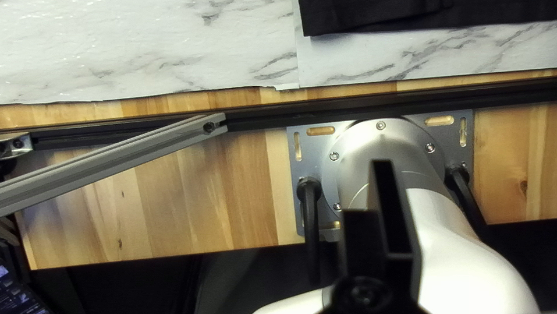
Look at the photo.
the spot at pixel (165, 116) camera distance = 60.8 cm
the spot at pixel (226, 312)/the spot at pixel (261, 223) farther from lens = the spot at pixel (226, 312)
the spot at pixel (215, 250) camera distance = 66.2 cm
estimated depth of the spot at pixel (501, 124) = 61.0 cm
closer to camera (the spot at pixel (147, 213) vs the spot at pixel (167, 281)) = the spot at pixel (147, 213)
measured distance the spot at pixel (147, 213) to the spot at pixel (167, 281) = 52.1 cm
